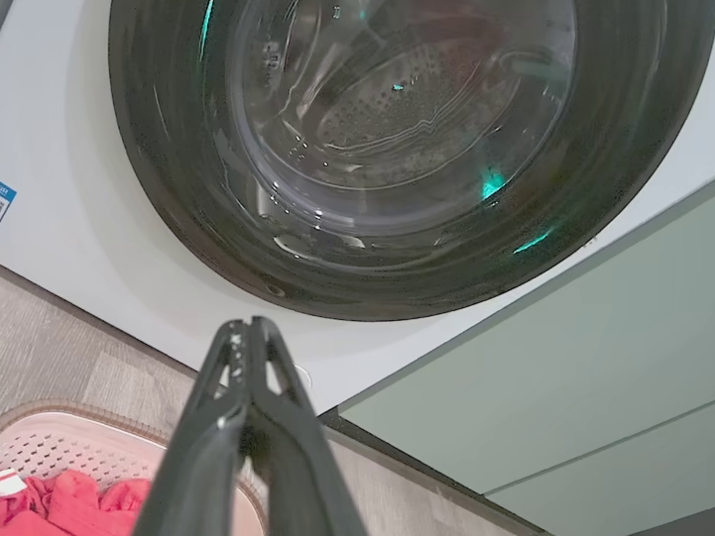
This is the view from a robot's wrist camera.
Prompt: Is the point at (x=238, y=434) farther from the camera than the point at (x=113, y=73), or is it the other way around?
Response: the point at (x=113, y=73)

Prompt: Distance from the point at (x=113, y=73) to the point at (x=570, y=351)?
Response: approximately 66.3 centimeters

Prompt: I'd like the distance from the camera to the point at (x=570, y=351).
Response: approximately 72.6 centimeters

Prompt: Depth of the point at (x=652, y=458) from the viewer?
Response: approximately 97.0 centimeters

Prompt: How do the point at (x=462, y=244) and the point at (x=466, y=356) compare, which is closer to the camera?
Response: the point at (x=462, y=244)

